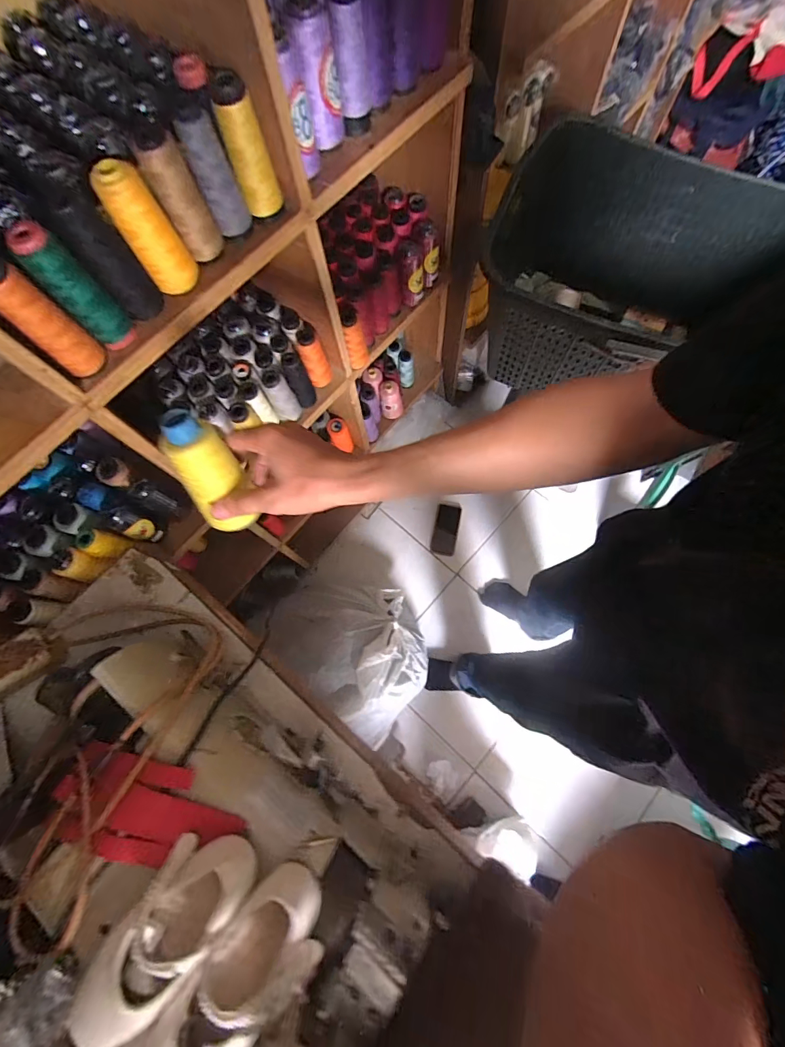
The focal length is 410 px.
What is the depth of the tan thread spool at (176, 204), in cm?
40.4
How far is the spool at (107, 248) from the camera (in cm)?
38.8
